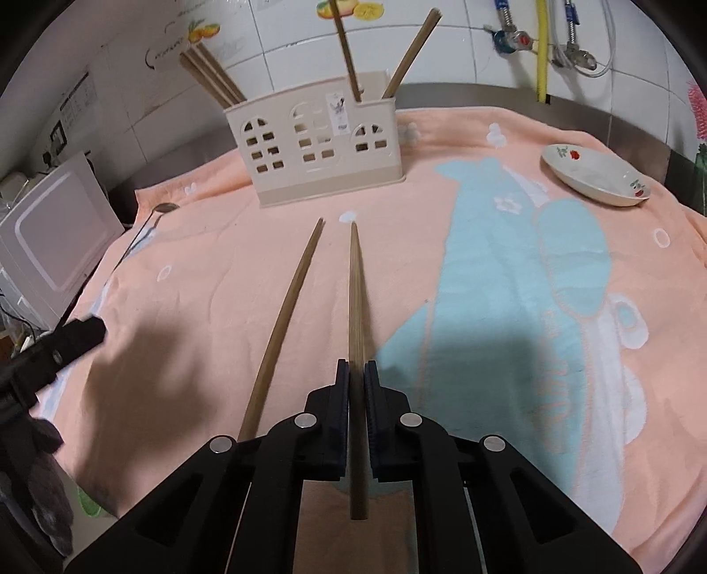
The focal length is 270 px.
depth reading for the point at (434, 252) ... 210 millimeters
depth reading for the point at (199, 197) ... 409 millimeters
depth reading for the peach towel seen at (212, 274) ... 248 millimeters
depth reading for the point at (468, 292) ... 175 millimeters
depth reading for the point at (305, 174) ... 294 millimeters
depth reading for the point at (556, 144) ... 296 millimeters
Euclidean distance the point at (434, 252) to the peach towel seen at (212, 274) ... 210 millimeters
